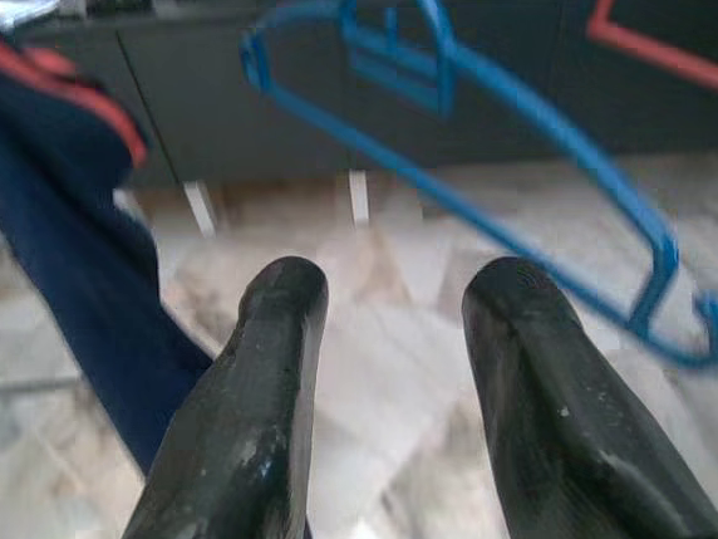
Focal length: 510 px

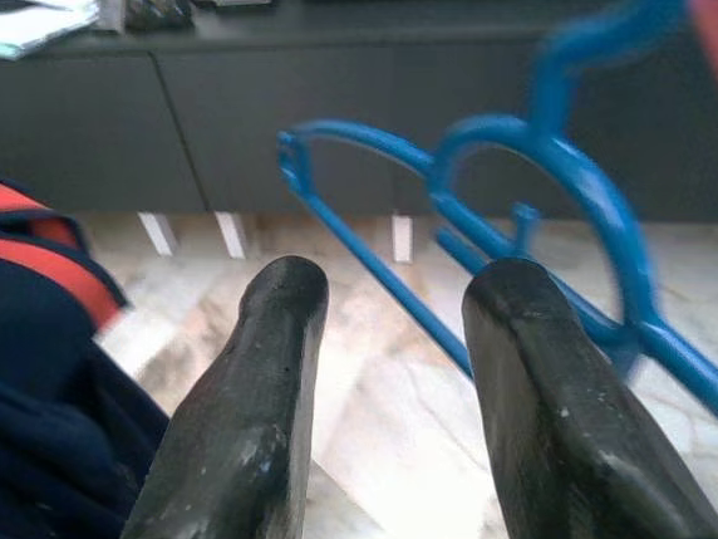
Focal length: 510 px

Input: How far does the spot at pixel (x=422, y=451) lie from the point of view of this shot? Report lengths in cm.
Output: 81.7
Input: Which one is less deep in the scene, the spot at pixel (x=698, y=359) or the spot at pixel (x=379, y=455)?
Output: spot at pixel (x=698, y=359)
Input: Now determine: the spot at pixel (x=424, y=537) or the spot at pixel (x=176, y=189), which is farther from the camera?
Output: spot at pixel (x=176, y=189)
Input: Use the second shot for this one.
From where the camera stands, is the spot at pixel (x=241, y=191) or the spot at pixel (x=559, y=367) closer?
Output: spot at pixel (x=559, y=367)
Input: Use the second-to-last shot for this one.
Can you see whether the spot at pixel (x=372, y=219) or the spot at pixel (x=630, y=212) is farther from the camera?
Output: spot at pixel (x=372, y=219)
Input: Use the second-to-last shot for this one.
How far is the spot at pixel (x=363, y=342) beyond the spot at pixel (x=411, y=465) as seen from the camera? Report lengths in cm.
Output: 16.7
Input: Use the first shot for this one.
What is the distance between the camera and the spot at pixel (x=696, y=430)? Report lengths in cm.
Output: 83.0
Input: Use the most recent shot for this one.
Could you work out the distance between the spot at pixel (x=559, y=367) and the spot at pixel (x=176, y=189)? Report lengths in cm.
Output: 108.1
